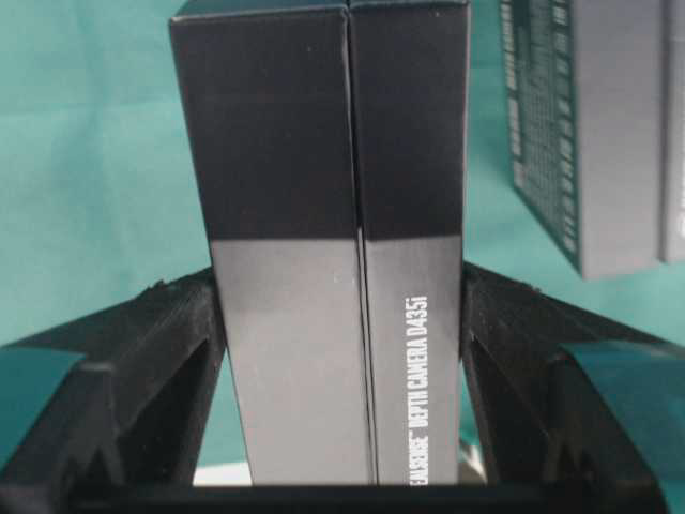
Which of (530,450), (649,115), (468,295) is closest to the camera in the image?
(530,450)

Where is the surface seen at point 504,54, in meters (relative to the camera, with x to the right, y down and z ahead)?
(0.082, -0.093, 0.322)

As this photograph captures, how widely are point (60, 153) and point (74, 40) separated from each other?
55 mm

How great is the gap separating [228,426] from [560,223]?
22.8 cm

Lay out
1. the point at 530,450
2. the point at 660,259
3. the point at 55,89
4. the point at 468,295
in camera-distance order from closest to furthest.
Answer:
1. the point at 530,450
2. the point at 468,295
3. the point at 660,259
4. the point at 55,89

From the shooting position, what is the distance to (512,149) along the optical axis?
34.5cm

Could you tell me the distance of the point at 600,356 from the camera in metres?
0.100

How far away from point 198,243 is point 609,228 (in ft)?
0.649

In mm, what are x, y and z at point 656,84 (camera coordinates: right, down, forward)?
(119, -61, 248)

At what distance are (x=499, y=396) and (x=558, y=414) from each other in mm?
32

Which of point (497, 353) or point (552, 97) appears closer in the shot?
point (497, 353)

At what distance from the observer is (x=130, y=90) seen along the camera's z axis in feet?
1.035

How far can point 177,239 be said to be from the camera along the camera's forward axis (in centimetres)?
35.2

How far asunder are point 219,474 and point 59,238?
7.12 inches

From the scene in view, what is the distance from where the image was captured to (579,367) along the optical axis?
9.9cm

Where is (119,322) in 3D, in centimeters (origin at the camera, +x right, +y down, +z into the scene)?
(-3.6, 1.2, 11.6)

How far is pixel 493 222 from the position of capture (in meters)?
0.365

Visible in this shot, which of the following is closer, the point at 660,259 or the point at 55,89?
the point at 660,259

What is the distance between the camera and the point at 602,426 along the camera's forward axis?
0.091 meters

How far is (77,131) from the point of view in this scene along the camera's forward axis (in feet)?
1.054

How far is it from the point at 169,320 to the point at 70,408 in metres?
0.037

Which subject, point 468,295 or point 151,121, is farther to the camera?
point 151,121

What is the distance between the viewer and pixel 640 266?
280 millimetres
